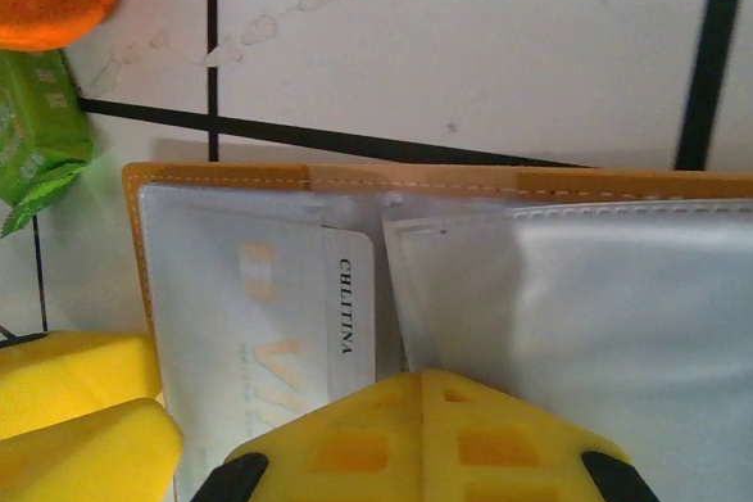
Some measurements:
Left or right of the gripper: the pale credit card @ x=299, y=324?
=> left
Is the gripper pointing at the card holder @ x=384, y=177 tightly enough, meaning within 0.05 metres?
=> yes
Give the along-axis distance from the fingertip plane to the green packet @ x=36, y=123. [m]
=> about 0.064 metres
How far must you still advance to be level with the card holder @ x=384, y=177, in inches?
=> about 0.7 inches
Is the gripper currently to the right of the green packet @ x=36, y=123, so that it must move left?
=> yes
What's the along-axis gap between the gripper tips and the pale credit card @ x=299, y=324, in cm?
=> about 0.8 centimetres
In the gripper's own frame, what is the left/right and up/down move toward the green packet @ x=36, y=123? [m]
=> 0.103 metres left, 0.033 metres up
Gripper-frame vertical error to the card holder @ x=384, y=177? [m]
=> 0.037 metres up
